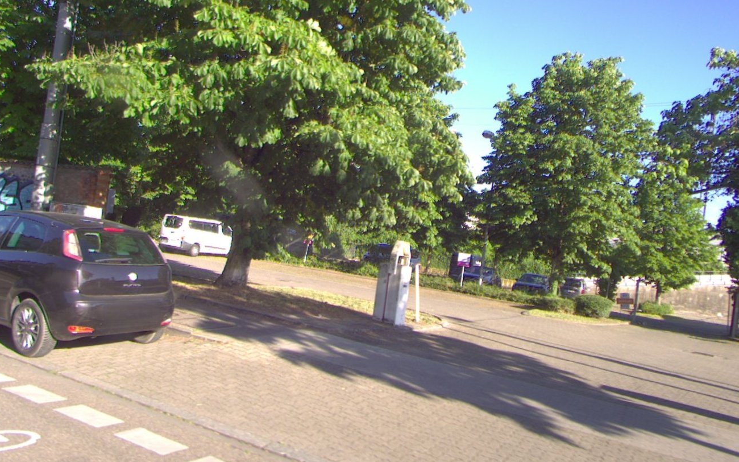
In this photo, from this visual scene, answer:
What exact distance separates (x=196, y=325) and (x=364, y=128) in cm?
435

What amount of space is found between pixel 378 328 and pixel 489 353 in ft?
6.29

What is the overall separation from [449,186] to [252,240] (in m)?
3.93

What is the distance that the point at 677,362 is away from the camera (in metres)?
12.6

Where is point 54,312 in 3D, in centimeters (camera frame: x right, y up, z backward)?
(-320, -79, -562)

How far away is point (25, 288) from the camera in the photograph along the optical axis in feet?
19.3

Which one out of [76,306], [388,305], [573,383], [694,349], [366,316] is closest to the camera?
[76,306]

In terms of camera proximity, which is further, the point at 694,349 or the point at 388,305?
the point at 694,349

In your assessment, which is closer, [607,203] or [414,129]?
[414,129]

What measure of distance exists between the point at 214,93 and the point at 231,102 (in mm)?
279

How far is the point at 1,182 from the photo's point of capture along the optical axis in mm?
12982

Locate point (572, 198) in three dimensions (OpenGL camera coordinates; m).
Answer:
(8.68, 1.34, -24.27)

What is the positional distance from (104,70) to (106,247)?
4.34 m

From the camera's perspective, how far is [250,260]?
11.1m

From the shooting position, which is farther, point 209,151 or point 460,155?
point 209,151

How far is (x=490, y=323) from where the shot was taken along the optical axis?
15078mm

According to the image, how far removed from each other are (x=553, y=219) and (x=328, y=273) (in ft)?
38.9

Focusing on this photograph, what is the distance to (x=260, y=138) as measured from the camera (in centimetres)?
905

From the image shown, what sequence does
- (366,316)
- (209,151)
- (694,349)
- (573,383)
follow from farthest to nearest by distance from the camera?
(694,349) > (209,151) > (366,316) > (573,383)

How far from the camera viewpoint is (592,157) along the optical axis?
2431 centimetres

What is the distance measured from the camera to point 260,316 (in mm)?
9242

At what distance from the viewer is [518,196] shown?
2567 centimetres

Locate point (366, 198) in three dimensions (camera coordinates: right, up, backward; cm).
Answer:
(-6, 52, -951)
